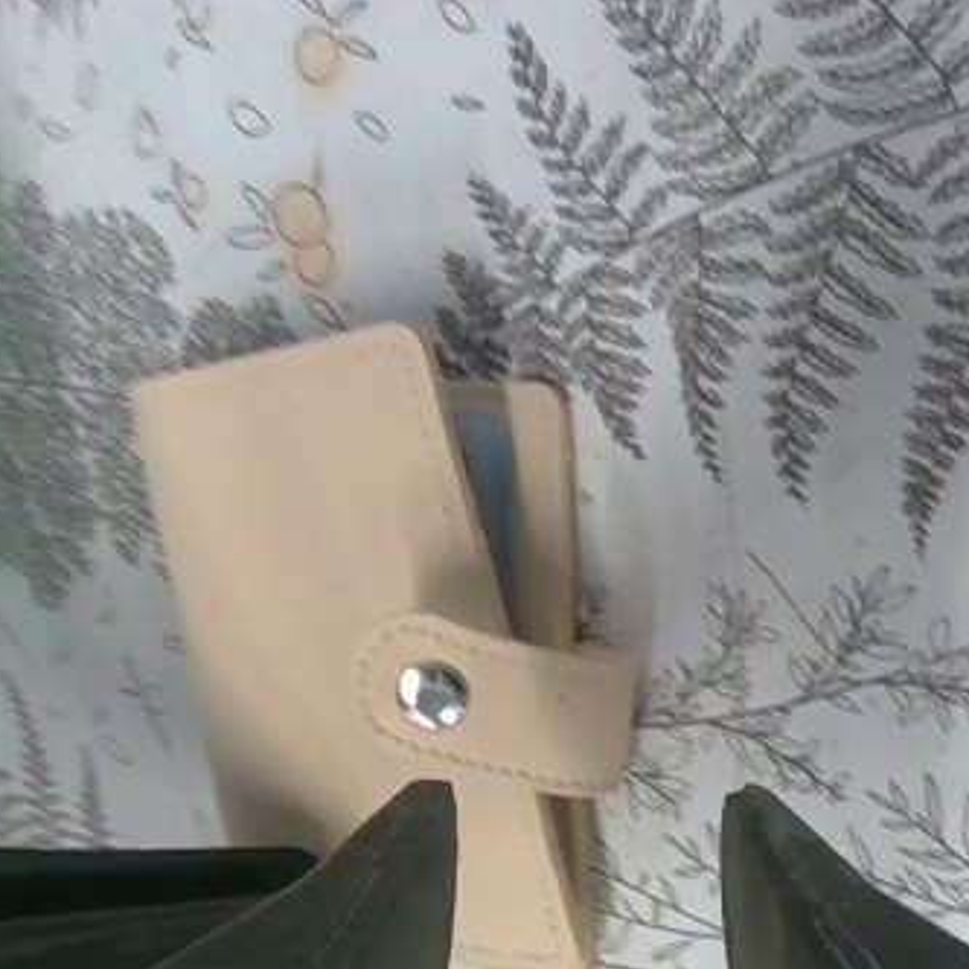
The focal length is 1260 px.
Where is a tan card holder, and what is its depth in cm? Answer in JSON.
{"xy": [379, 676], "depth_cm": 18.1}
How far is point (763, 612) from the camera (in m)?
0.181
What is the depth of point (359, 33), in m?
0.187
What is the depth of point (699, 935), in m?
0.203
